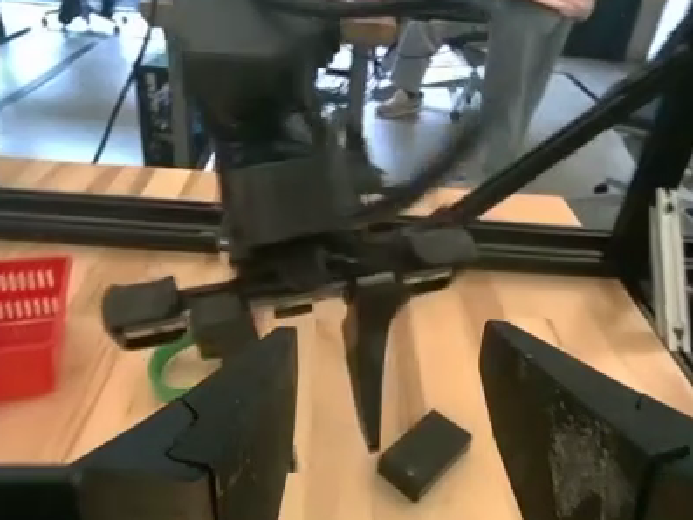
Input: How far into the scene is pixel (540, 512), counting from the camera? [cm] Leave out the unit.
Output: 8.3
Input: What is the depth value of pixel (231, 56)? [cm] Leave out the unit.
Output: 22.7
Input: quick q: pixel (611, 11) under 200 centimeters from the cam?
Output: No.
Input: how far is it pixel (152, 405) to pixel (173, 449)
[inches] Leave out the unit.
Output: 15.1
